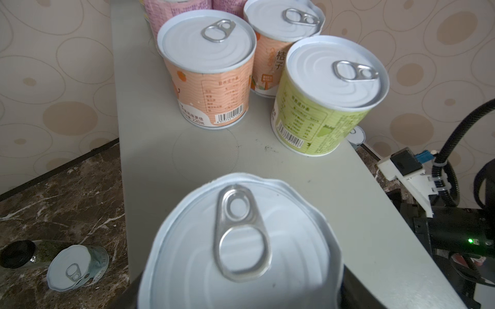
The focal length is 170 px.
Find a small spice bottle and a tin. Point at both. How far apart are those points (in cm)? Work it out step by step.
Small spice bottle: at (42, 252), depth ≈ 34.0 cm
Tin: at (207, 40), depth ≈ 13.7 cm
Offset in the image plane ≈ 45.4 cm
Depth offset = 34.0 - 13.7 = 20.3 cm
Straight-line distance = √(offset in the image plane² + depth offset²) = √(45.4² + 20.3²) = 49.7 cm
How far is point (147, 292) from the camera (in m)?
0.058
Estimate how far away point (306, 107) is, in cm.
12.3
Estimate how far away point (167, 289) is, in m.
0.060
